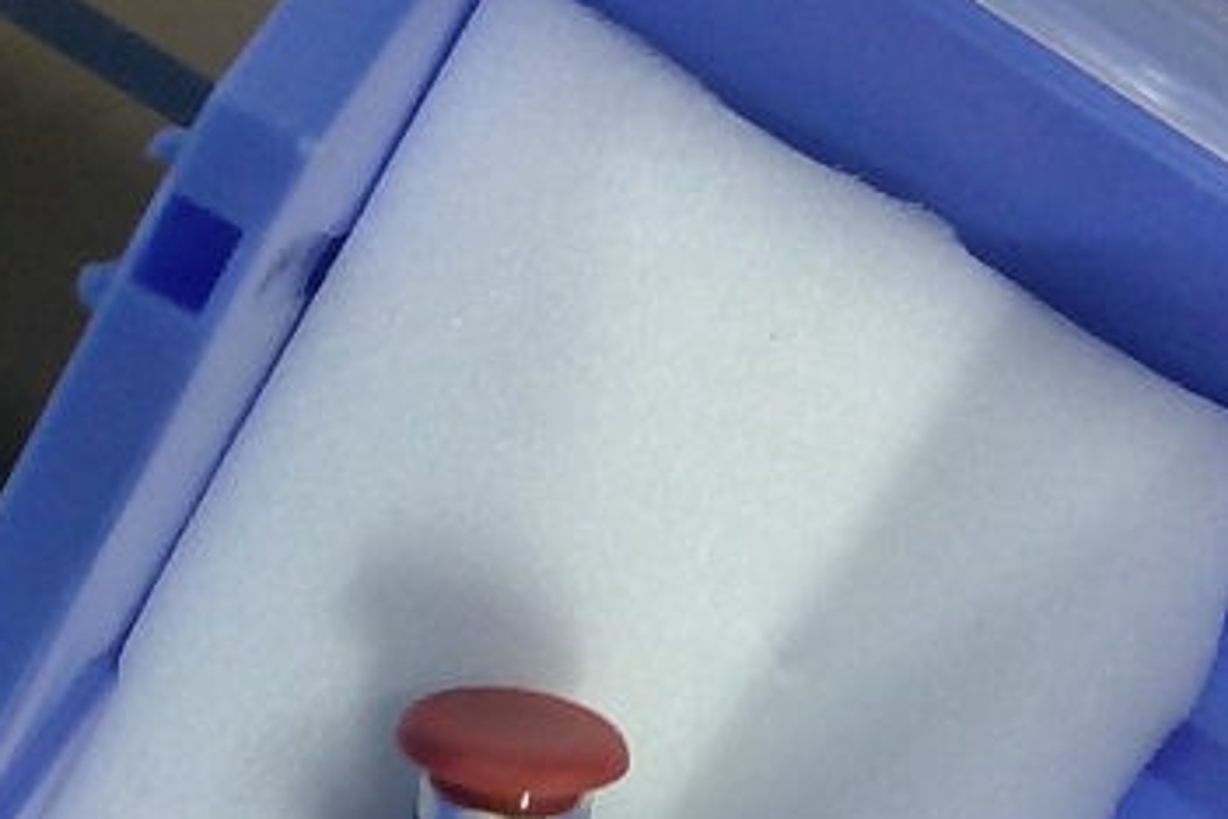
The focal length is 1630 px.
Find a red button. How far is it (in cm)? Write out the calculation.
Pixel: (512, 754)
Edges: (401, 726), (619, 776)
Size in the image = √((619 − 401)² + (776 − 726)²) = 224 px
Real size ≈ 3.6 cm
Distance from the camera = focal length × real size / size in the image = 1630 × 3.6 / 224 = 26.2 cm
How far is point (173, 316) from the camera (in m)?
0.167
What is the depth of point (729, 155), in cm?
27.6
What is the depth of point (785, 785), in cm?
29.7
